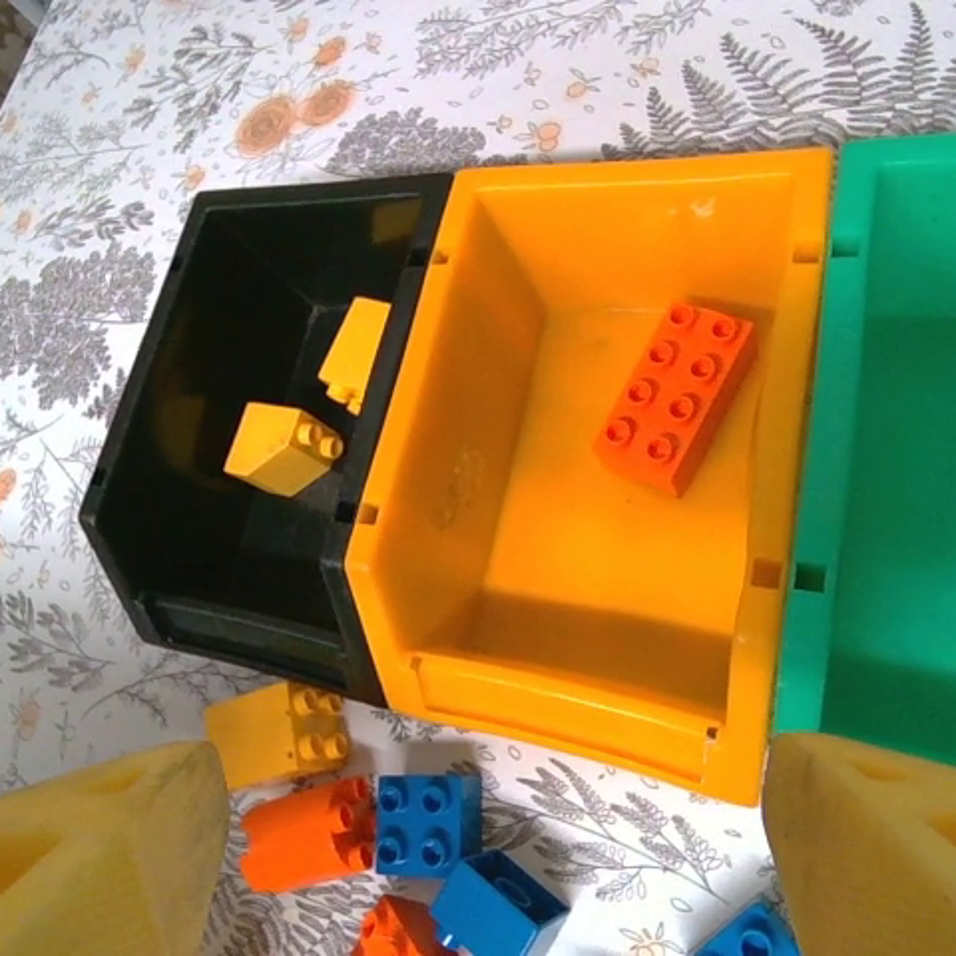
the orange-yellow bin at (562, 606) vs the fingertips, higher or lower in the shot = higher
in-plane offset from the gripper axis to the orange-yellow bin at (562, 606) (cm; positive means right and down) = (2.8, 8.8)
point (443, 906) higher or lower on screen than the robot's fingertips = lower
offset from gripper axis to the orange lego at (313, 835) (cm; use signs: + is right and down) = (-5.8, 14.7)
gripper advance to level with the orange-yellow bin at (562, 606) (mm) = 164
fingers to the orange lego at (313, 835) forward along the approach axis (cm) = 11.6
